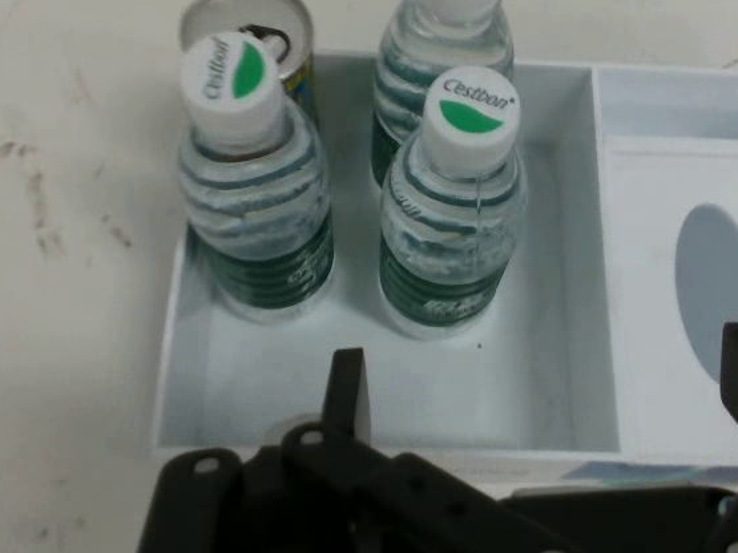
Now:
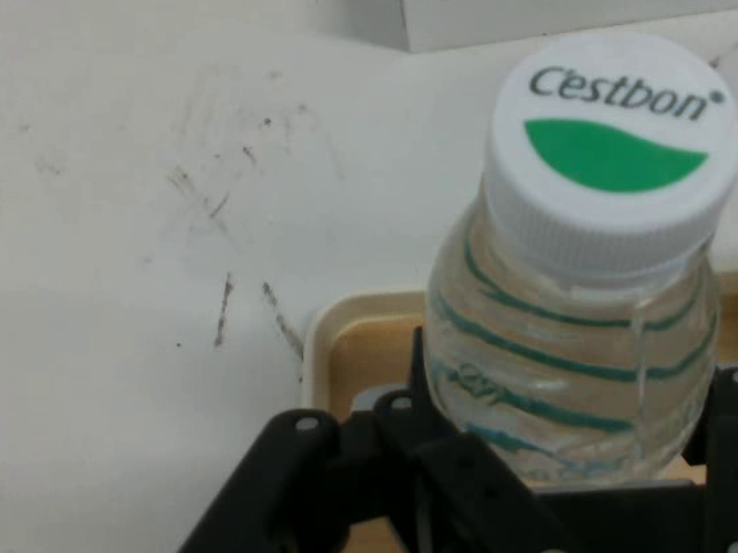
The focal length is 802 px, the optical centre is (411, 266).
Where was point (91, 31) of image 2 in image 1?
out of view
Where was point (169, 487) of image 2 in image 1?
out of view
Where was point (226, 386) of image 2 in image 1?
out of view
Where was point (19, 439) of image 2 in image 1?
out of view
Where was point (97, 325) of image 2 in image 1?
out of view
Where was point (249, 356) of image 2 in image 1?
out of view
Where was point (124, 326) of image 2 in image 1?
out of view
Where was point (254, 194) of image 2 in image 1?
out of view
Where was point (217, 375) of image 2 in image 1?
out of view
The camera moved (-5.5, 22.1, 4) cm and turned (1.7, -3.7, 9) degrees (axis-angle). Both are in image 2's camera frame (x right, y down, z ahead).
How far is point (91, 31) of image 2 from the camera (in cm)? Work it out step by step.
Match in image 1: out of view, so can't triangulate
Depth ≈ 37.8 cm
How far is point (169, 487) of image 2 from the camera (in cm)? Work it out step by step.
Match in image 1: out of view, so can't triangulate
Depth ≈ 28.5 cm
